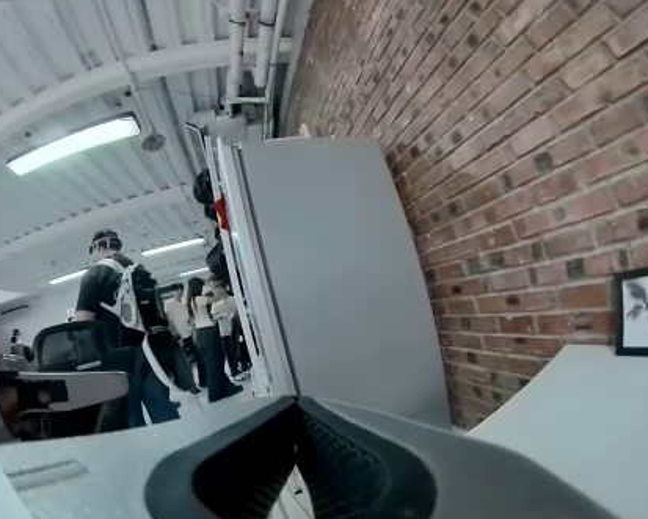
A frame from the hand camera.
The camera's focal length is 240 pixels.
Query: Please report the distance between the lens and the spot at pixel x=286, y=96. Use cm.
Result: about 173.0 cm
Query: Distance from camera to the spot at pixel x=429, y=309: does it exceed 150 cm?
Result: no
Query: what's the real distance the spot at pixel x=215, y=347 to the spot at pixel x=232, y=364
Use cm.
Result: about 41.3 cm
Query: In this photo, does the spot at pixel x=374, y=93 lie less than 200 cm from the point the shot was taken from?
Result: yes
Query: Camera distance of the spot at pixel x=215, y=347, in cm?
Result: about 268.8 cm
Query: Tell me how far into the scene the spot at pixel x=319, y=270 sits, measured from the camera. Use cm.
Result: about 64.5 cm
